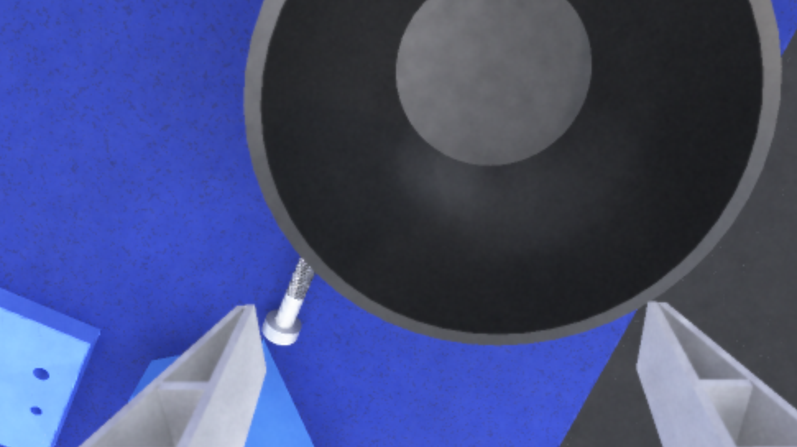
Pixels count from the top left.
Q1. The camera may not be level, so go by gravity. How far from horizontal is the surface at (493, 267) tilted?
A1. 62°

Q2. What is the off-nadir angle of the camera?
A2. 28°

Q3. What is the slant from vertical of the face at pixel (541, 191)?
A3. 43°

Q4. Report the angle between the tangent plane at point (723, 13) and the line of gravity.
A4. 14°

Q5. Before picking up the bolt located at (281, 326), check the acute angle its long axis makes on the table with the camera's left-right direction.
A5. 67°

